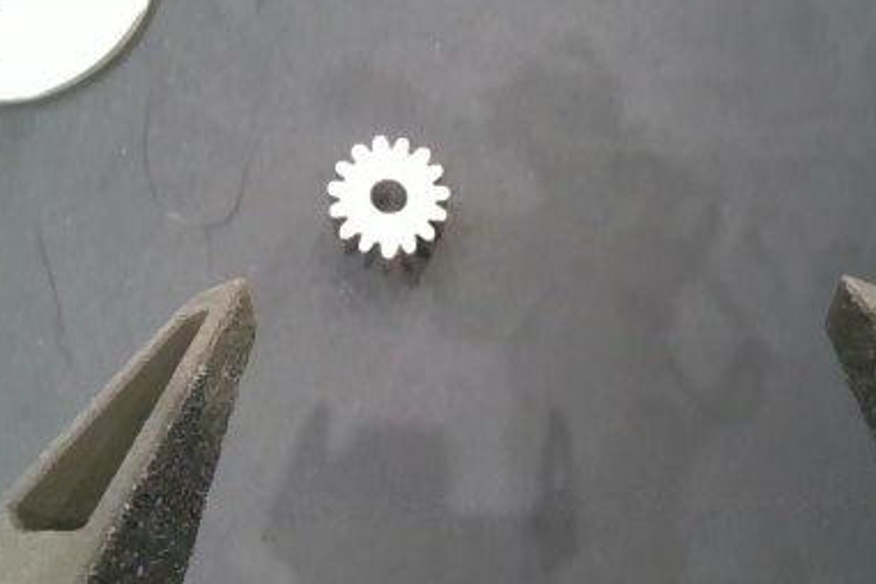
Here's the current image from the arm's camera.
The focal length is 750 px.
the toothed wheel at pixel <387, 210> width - 4.7 cm
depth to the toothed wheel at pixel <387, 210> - 32.2 cm
